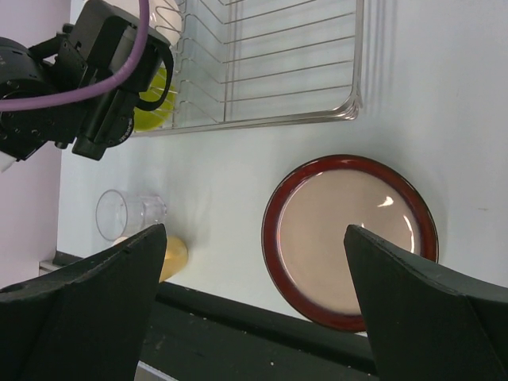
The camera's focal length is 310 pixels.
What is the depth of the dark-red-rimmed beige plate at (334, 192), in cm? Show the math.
Physical span ≈ 19.8 cm
Edges: (283, 294), (403, 178)
Span in the image = √((403 − 283)² + (294 − 178)²) = 167 px
Depth = focal length × physical span ÷ span in the image = 310 × 19.8 ÷ 167 = 36.8 cm
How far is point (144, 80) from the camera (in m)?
0.28
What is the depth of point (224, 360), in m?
0.47
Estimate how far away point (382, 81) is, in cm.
36.7
